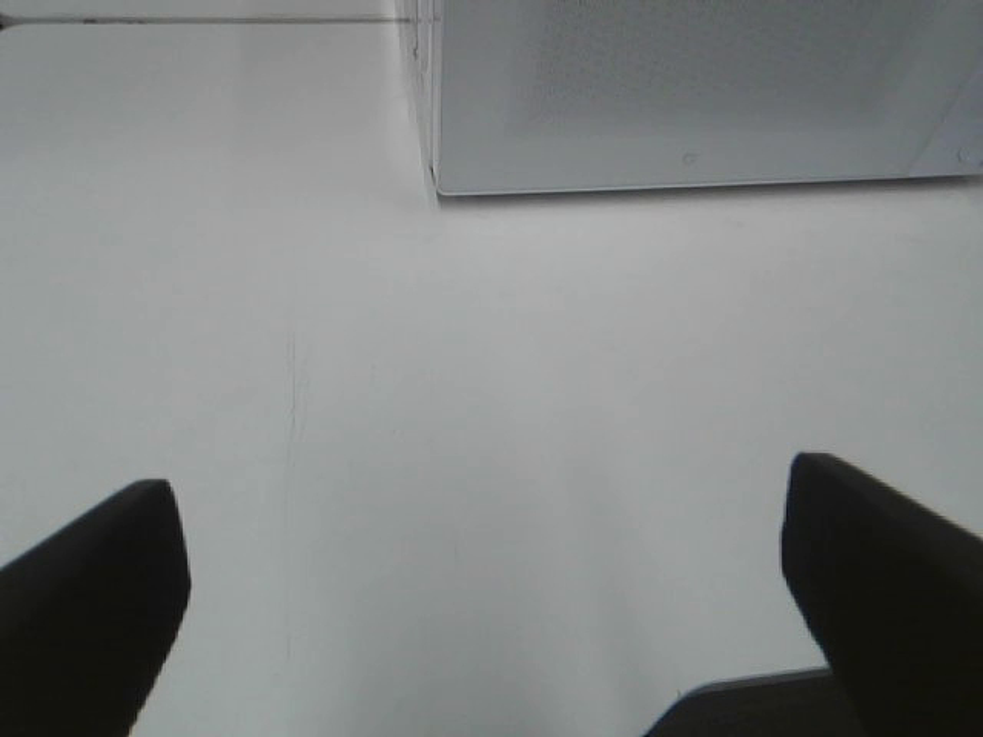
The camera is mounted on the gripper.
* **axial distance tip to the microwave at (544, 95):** 0.39 metres
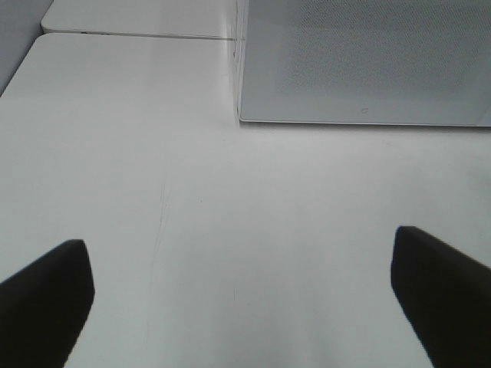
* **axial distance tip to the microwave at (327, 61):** 0.39 metres
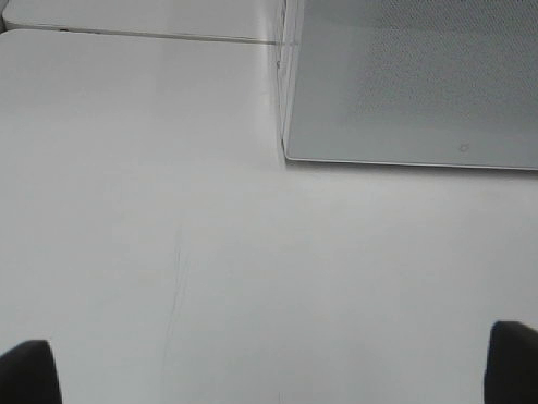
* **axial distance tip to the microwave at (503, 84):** 0.39 metres
